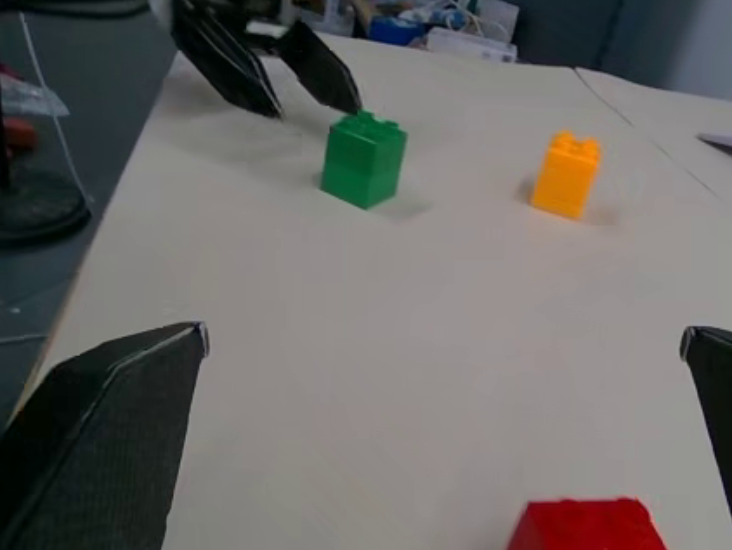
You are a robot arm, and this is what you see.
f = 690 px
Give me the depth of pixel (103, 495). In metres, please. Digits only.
0.068
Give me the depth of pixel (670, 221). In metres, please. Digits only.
0.411
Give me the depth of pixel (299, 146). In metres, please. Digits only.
0.404
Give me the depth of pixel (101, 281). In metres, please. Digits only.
0.265
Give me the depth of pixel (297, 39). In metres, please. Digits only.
0.413
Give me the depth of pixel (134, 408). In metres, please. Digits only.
0.077
